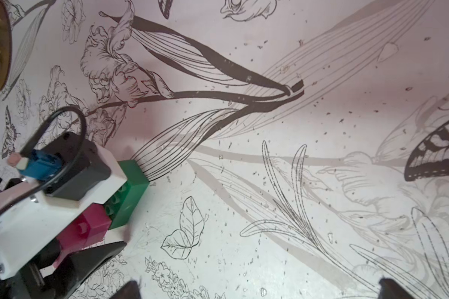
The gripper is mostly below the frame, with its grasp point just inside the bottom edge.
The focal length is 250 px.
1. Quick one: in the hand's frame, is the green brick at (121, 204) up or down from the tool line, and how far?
It's 62 mm down.
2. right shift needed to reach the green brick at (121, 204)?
No
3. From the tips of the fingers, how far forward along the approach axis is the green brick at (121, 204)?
Something like 132 mm.
